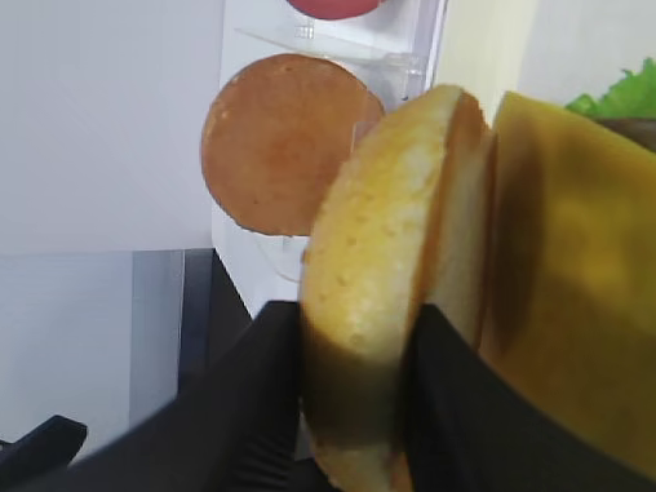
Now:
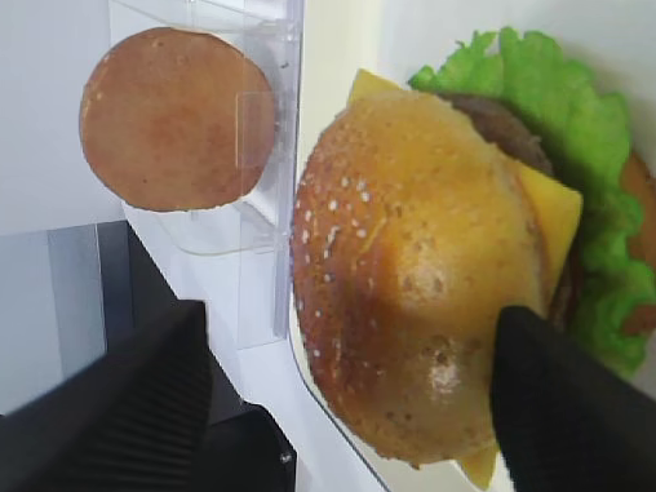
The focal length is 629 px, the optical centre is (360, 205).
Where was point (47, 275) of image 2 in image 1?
[128, 298]
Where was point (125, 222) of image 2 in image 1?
[212, 251]
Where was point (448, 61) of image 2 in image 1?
[612, 89]
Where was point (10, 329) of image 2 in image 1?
[88, 347]
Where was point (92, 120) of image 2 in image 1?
[215, 137]
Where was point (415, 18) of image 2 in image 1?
[564, 49]
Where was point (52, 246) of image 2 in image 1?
[136, 267]
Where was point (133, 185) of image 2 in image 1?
[245, 205]
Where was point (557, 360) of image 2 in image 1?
on the gripper
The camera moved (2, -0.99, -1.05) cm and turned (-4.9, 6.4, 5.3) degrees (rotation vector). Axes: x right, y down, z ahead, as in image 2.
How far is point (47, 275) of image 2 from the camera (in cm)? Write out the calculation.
In image 1: (128, 298)
Lens distortion: small
Corrected for the turn = (128, 298) rotated by (4.9, -6.4, -5.3) degrees = (55, 272)
Disparity in x = 55 − 47 = 8 px, too small to triangulate
Depth ≈ 124.4 cm
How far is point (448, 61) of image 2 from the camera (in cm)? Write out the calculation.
In image 1: (612, 89)
Lens distortion: small
Corrected for the turn = (612, 89) rotated by (4.9, -6.4, -5.3) degrees = (524, 18)
Disparity in x = 524 − 448 = 76 px
Pixels from centre = 524 − 360 = 164 px
Depth = (focal length × move right − pixels from centre × move ahead) ÷ disparity = (629 × 2 − 164 × (-1.05)) ÷ 76 = (1258 − (-172.2)) ÷ 76 = 1430.2 ÷ 76 = 18.8 cm
